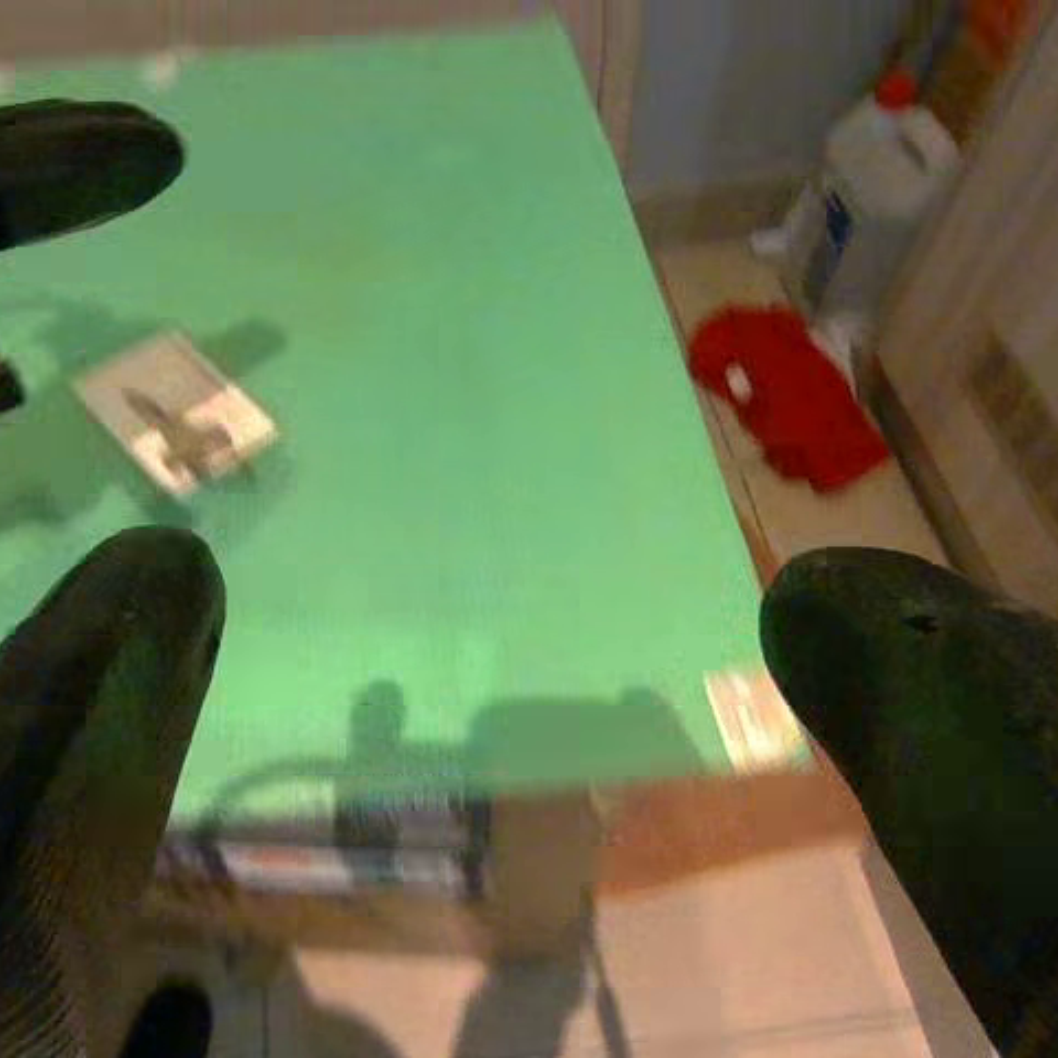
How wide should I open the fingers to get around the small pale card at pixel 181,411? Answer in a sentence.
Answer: In reality, the small pale card at pixel 181,411 is 52mm wide.
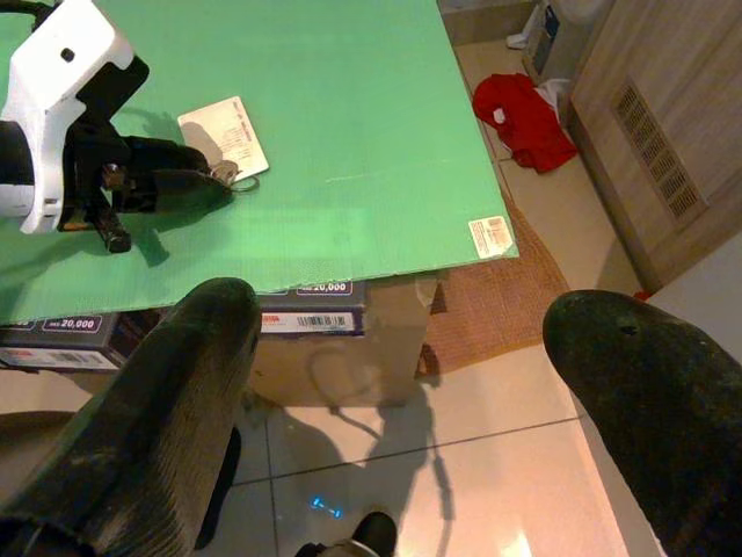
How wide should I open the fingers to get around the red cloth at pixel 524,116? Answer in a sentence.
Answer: In reality, the red cloth at pixel 524,116 is 123mm wide.
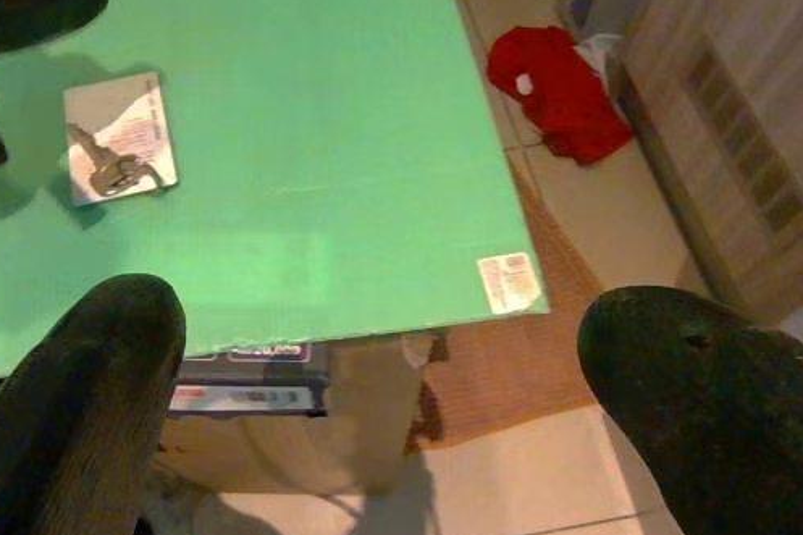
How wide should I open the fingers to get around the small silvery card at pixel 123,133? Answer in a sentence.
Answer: In reality, the small silvery card at pixel 123,133 is 51mm wide.
